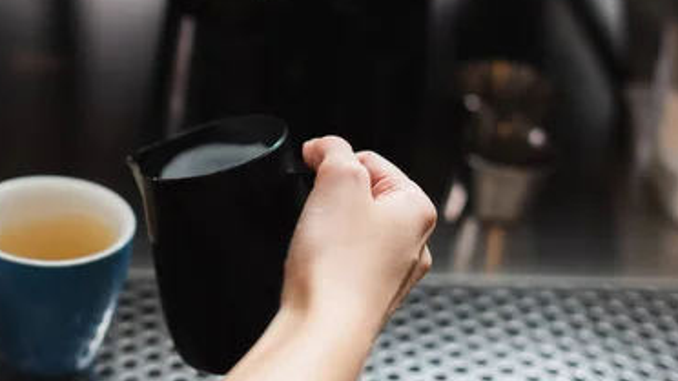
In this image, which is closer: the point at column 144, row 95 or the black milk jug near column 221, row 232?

Going with the black milk jug near column 221, row 232.

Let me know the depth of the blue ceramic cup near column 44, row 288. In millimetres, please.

Roughly 905mm.

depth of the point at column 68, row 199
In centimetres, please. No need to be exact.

That's 95cm.

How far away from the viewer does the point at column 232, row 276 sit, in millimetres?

858mm, roughly.

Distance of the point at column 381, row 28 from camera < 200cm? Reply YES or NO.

YES

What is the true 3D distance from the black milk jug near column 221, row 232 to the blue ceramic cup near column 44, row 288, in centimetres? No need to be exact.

It comes to 11cm.

